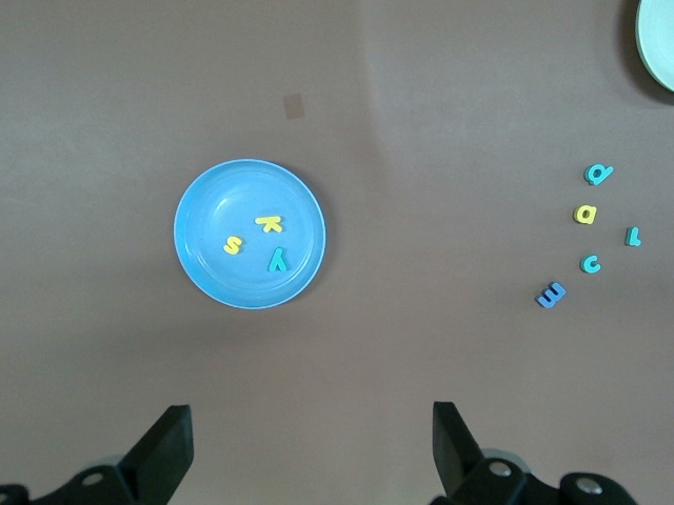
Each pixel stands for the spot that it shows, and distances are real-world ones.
Distance (pixel (x=657, y=408), pixel (x=491, y=386)): 0.26 metres
straight-line distance pixel (x=308, y=351) to pixel (x=572, y=274): 0.39 metres
pixel (x=572, y=274) z distance from camera: 0.58 metres
estimated 3D distance, pixel (x=81, y=305) to pixel (x=147, y=361): 0.12 metres
